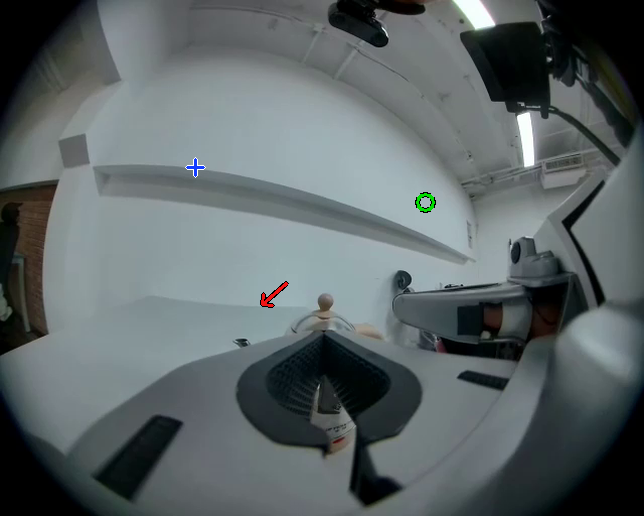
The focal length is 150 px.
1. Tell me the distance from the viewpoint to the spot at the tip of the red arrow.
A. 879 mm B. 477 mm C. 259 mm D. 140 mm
A.
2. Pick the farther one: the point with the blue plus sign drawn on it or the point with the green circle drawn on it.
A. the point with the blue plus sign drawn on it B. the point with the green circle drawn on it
B.
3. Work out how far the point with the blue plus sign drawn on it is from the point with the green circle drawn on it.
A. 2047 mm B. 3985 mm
A.
